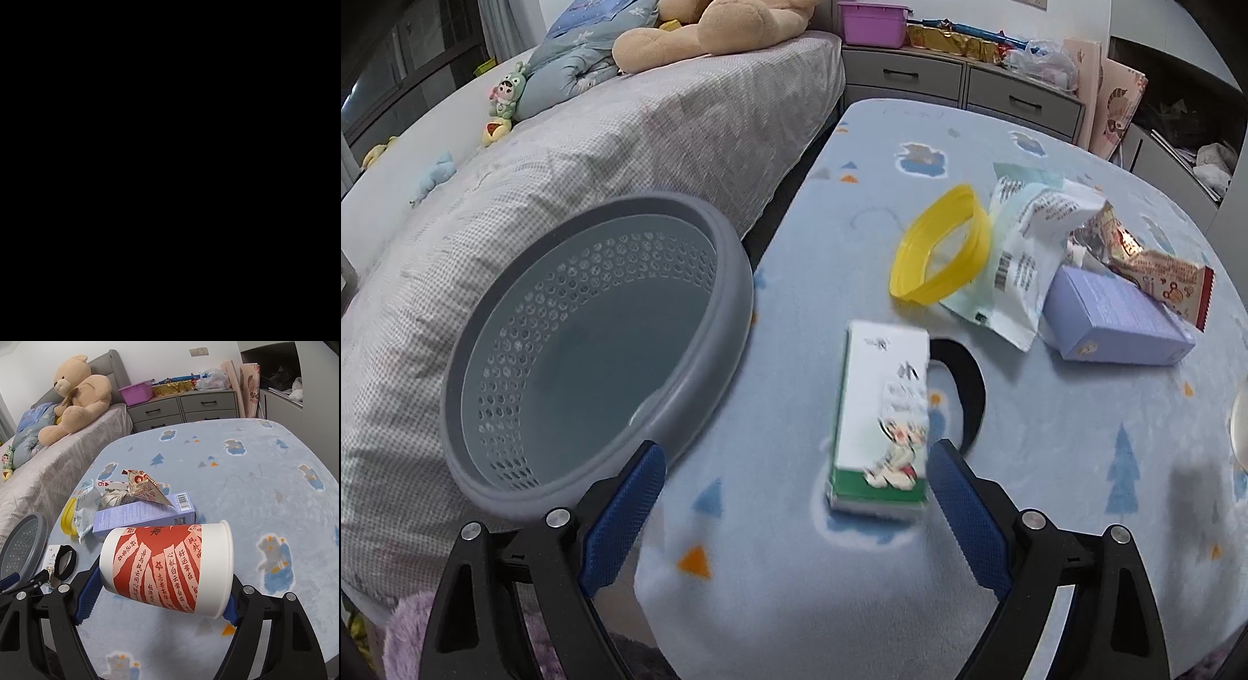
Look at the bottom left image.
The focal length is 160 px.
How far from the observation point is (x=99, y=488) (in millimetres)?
294

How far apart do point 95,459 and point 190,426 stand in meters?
0.61

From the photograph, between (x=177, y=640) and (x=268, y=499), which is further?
(x=268, y=499)

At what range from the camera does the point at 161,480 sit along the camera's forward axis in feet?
1.08

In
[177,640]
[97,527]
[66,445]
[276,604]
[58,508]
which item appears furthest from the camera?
[66,445]

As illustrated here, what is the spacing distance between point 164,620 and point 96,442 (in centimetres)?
98.8

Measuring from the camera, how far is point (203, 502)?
0.859 ft

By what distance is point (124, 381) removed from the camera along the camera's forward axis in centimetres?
116.8

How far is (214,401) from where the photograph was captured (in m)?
1.04

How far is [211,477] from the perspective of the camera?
0.30 meters

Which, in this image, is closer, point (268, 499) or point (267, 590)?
point (267, 590)

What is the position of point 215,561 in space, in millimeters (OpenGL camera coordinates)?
(24, -26, -78)

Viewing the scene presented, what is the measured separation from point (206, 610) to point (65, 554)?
0.26 meters

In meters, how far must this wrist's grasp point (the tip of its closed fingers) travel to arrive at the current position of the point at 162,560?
0.05

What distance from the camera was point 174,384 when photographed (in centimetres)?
111.7

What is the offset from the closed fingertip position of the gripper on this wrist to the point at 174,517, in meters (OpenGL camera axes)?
(0.015, 0.031, -0.091)

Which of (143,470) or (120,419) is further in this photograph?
(120,419)

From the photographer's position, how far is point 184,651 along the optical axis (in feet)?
0.41

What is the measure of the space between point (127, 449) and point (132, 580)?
481mm

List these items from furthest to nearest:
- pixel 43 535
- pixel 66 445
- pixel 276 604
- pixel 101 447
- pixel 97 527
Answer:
pixel 101 447 > pixel 66 445 > pixel 43 535 > pixel 97 527 > pixel 276 604

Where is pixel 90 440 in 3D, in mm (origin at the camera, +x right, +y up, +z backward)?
(-461, 423, -796)

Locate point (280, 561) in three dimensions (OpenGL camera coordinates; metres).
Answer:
(0.148, -0.065, -0.165)

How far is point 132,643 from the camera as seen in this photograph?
13.8 cm

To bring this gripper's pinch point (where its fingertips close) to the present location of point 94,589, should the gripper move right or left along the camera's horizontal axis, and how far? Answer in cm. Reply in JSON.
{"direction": "left", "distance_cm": 3.6}

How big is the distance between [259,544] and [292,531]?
2.45 inches

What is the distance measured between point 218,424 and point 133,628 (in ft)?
1.90

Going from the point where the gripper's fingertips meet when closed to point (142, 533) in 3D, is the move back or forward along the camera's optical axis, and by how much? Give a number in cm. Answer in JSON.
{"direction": "back", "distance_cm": 2.7}
